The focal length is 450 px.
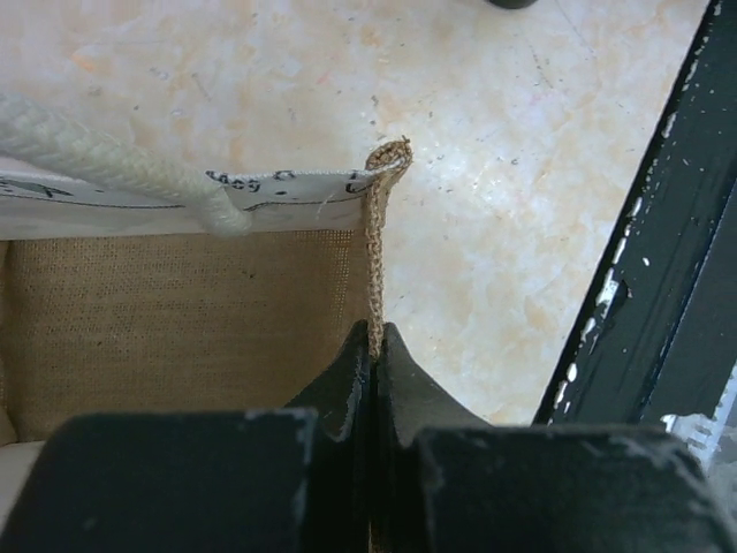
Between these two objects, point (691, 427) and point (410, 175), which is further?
point (691, 427)

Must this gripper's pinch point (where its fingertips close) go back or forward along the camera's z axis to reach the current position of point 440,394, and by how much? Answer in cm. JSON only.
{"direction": "back", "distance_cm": 6.1}

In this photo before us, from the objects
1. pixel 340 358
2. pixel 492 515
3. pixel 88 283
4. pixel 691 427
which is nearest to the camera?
pixel 492 515

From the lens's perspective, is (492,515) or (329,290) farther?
(329,290)

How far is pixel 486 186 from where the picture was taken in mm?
299

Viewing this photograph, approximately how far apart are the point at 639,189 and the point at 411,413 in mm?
311

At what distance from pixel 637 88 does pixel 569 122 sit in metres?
0.06

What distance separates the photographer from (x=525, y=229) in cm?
30.3

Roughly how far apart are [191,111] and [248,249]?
98 mm

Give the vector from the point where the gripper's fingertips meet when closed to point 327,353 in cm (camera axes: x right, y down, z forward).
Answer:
(-2.8, 2.4, 10.9)

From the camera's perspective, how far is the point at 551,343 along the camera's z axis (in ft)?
1.01

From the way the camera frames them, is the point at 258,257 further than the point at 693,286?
No

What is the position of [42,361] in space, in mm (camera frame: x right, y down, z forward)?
(-182, 46, 243)

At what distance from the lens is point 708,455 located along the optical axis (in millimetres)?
317

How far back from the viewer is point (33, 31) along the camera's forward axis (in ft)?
0.85

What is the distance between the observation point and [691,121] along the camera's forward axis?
319 millimetres

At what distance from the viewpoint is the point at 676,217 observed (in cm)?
31.7

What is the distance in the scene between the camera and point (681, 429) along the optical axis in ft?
1.03

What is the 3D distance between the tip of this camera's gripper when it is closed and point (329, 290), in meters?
0.11

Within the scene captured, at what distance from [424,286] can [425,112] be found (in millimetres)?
113

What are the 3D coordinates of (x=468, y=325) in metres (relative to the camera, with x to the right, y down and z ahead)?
(0.062, 0.032, 0.298)

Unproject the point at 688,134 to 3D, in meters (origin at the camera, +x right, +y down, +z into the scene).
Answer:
(0.224, -0.102, 0.318)

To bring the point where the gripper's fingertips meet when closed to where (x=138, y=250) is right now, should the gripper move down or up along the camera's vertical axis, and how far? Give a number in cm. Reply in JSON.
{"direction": "up", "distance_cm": 3.4}

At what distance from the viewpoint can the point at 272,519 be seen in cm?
3.0

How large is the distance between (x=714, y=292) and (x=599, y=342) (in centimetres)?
9.4

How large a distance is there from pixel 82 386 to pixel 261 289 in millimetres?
112

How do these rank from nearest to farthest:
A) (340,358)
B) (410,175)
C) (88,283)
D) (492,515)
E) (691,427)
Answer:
1. (492,515)
2. (340,358)
3. (88,283)
4. (410,175)
5. (691,427)
